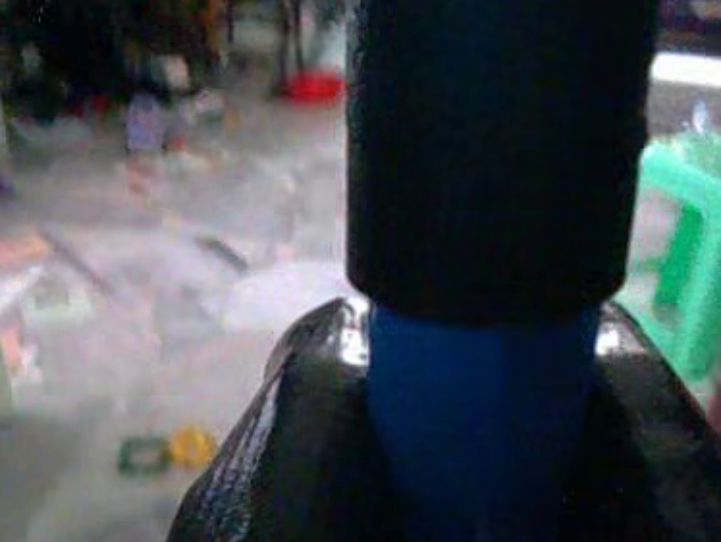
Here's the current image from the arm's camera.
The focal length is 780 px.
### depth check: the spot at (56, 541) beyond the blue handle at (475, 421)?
Yes.

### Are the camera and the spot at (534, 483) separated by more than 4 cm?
Yes.

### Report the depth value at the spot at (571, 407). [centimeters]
The spot at (571, 407) sits about 6 cm away.

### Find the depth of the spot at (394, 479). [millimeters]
That's 68 mm.

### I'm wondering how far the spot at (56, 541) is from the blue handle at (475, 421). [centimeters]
approx 117 cm

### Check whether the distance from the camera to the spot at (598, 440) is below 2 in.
No.

